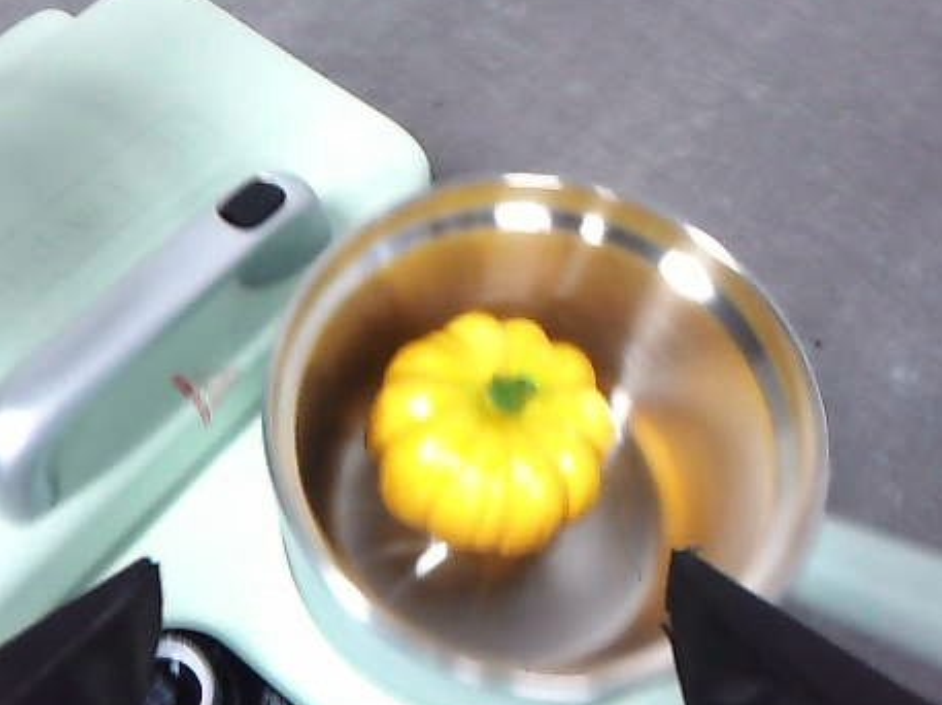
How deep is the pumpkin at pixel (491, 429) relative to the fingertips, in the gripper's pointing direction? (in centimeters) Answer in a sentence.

To be level with the pumpkin at pixel (491, 429), the gripper must still advance 16.0 centimeters.

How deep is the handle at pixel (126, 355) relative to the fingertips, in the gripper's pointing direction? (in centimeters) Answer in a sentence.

To be level with the handle at pixel (126, 355), the gripper must still advance 15.3 centimeters.

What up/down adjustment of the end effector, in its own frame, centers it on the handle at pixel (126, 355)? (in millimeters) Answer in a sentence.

For the arm to point straight at the handle at pixel (126, 355), its up/down shift in the gripper's own frame is 25 millimeters down.

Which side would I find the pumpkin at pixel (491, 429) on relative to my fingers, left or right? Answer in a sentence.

With respect to the fingers, the pumpkin at pixel (491, 429) is located on the right.

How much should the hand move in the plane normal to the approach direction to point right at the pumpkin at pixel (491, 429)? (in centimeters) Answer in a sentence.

The alignment correction needed for the pumpkin at pixel (491, 429) in the tool frame is 2.5 centimeters right and 5.3 centimeters down.

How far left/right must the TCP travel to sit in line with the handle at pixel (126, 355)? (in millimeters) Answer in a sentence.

Compared with the fingertips, the handle at pixel (126, 355) sits off to the side by 84 millimeters left.

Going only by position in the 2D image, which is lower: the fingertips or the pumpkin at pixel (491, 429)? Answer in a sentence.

In the 2D image, the fingertips appear lower than the pumpkin at pixel (491, 429).

